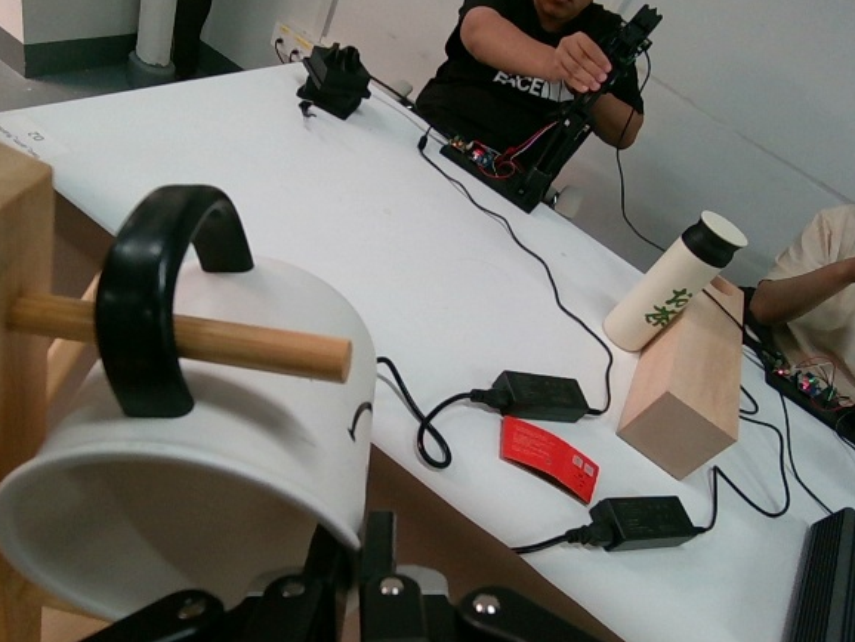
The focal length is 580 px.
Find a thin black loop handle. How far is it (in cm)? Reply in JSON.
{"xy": [179, 215], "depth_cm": 12.0}
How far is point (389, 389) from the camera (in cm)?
59.3
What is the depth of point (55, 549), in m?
0.15
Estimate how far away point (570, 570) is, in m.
0.53
